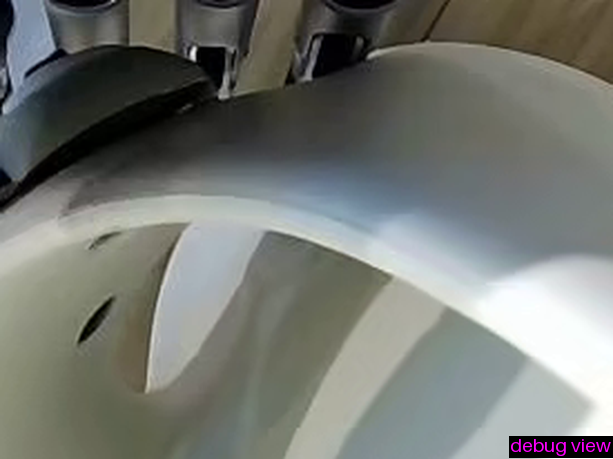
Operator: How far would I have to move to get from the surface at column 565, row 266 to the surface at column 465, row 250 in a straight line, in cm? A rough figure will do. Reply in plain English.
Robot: The distance of the surface at column 565, row 266 from the surface at column 465, row 250 is about 1 cm.
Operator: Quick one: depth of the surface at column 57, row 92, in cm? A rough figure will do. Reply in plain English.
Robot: The surface at column 57, row 92 lies at roughly 10 cm from the camera.
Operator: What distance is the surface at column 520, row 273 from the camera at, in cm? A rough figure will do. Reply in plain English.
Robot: The surface at column 520, row 273 lies at roughly 7 cm from the camera.
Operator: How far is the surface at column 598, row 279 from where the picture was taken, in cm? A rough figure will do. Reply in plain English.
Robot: From the lens, the surface at column 598, row 279 is about 7 cm away.
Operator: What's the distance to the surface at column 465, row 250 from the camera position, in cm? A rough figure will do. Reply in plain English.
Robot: The distance from the camera to the surface at column 465, row 250 is 7 cm.
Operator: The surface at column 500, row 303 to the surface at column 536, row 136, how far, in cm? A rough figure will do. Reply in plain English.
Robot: The segment joining the surface at column 500, row 303 and the surface at column 536, row 136 has a length of 3 cm.
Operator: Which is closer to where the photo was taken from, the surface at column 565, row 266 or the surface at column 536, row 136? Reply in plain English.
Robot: Out of the surface at column 565, row 266 and the surface at column 536, row 136, closest to the camera is the surface at column 565, row 266.
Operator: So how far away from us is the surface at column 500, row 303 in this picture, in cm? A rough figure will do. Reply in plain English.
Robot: The surface at column 500, row 303 lies at roughly 7 cm from the camera.
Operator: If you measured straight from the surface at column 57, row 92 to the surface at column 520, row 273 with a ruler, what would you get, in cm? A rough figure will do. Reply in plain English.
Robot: Measured point to point, the surface at column 57, row 92 and the surface at column 520, row 273 are 6 cm apart.
